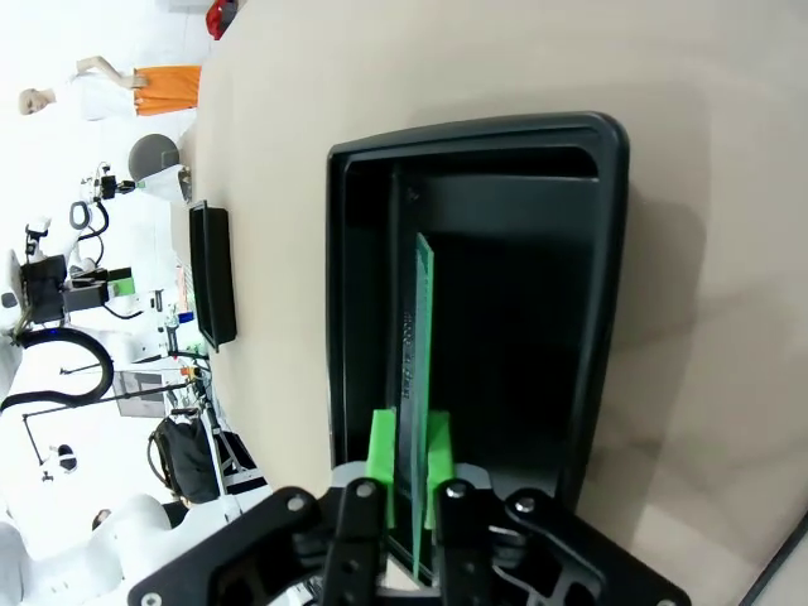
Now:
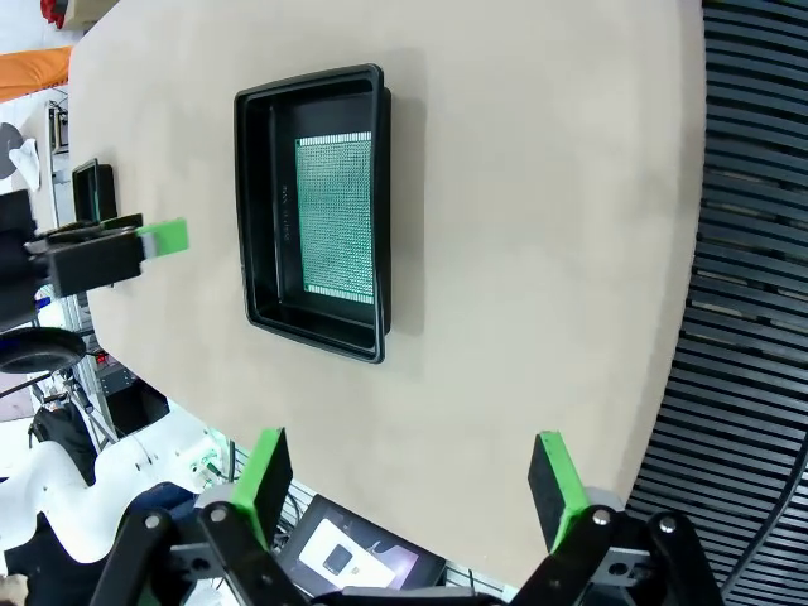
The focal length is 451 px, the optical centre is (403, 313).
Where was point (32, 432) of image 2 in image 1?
[153, 439]
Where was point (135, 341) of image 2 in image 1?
[242, 411]
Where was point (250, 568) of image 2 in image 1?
on the gripper
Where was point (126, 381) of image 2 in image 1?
hidden
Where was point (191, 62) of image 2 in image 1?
[300, 91]
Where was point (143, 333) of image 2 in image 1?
[249, 409]
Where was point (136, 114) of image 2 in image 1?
[248, 153]
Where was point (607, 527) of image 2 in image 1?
on the gripper
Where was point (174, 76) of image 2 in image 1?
[283, 109]
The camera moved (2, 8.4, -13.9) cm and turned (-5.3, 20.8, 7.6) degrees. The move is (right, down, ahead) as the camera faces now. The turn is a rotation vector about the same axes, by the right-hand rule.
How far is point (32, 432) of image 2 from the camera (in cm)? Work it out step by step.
Same point in image 1: (153, 439)
Lens distortion: too large to triangulate
Depth ≈ 144.2 cm
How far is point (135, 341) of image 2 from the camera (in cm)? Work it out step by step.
Same point in image 1: (242, 411)
Lens distortion: too large to triangulate
Depth ≈ 62.7 cm
